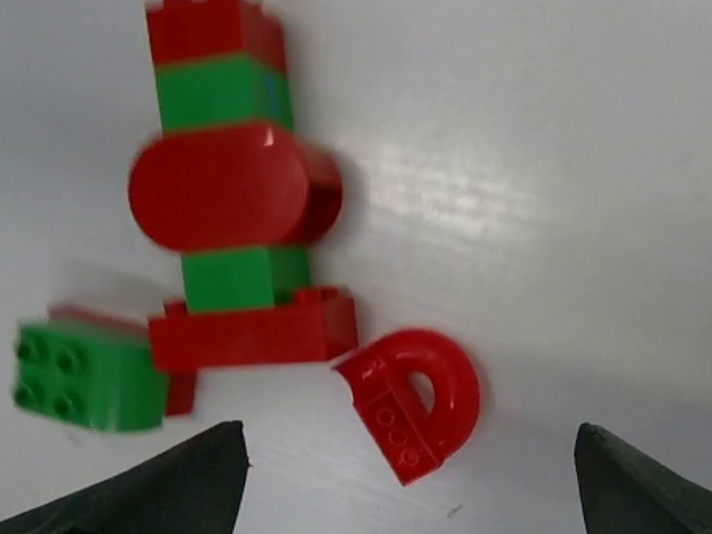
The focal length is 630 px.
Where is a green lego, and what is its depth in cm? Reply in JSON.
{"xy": [85, 374], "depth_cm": 21.3}
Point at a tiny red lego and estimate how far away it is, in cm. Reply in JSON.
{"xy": [416, 435], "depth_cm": 21.3}
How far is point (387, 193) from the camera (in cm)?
21.8
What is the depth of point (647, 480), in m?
0.104
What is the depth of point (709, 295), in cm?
20.2
